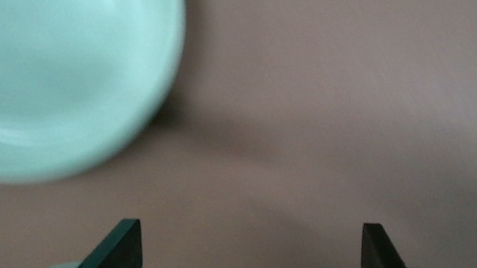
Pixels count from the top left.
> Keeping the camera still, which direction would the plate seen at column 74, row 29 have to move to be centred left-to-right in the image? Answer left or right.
right
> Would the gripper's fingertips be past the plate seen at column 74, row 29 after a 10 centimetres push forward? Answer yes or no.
yes
